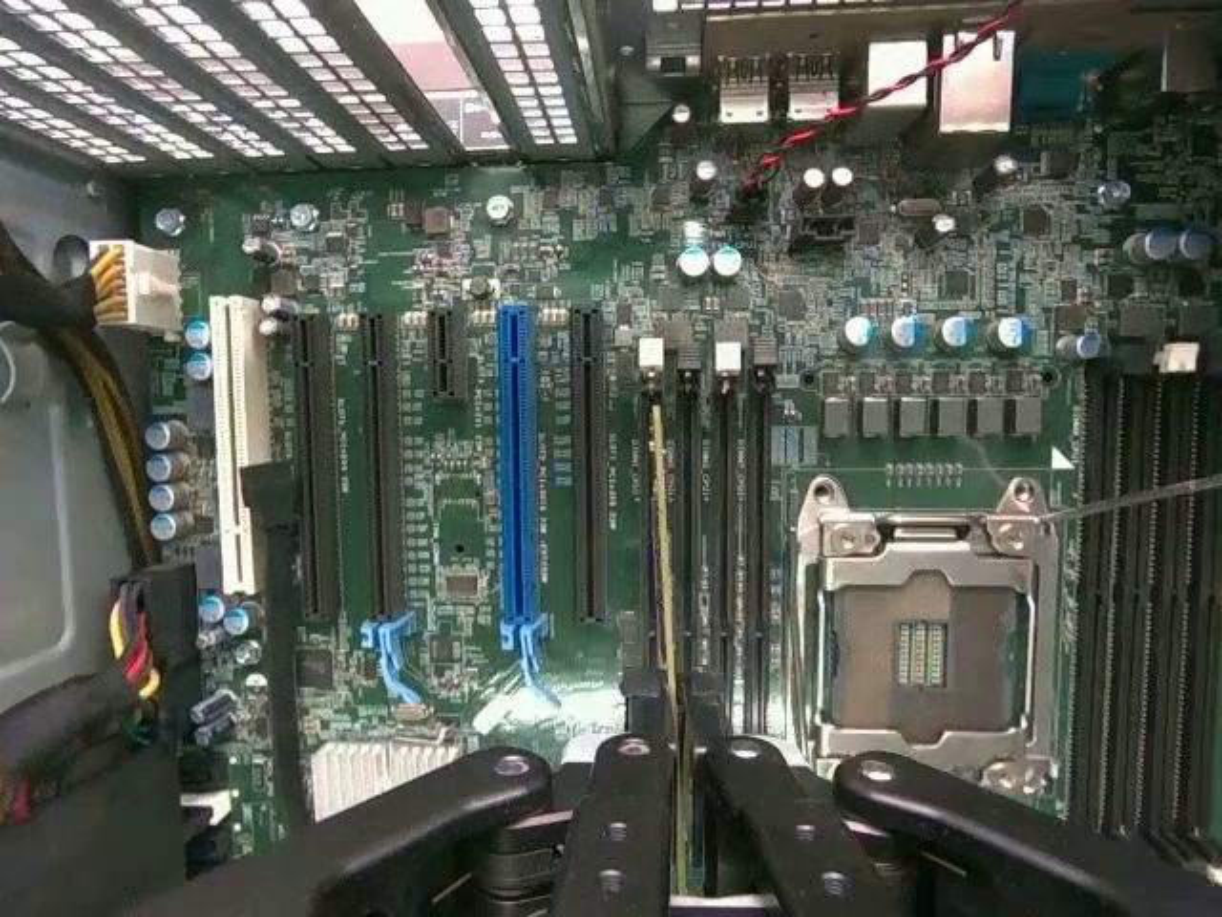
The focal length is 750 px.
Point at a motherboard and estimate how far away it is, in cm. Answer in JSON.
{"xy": [850, 352], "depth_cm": 21.5}
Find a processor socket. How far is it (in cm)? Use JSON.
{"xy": [927, 610], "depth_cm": 21.6}
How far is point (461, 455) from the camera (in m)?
0.23
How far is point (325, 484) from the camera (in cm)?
22.5
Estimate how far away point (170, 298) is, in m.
0.22
